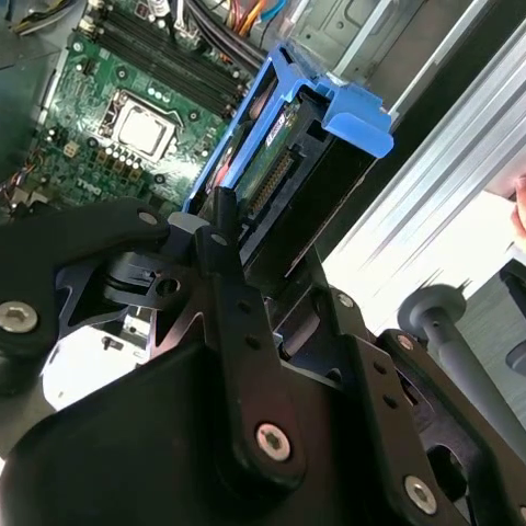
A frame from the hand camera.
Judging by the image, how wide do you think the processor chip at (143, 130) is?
Roughly 5.7 cm.

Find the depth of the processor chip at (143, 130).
Maybe 41.6 cm.

